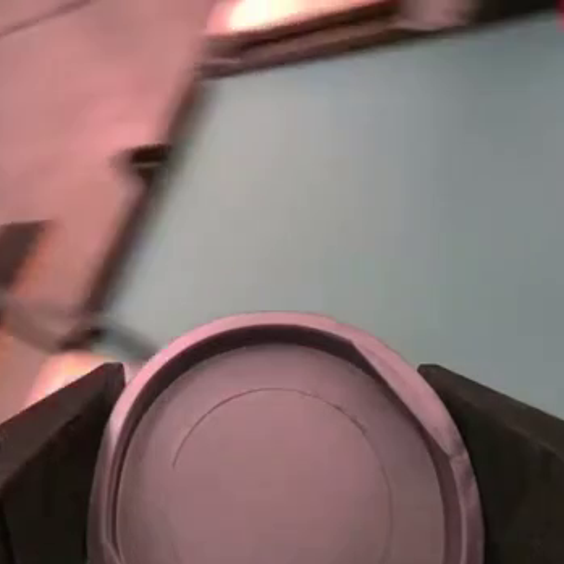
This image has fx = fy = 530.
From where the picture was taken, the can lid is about 91mm away.
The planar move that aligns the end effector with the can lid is 1mm right and 3mm down.
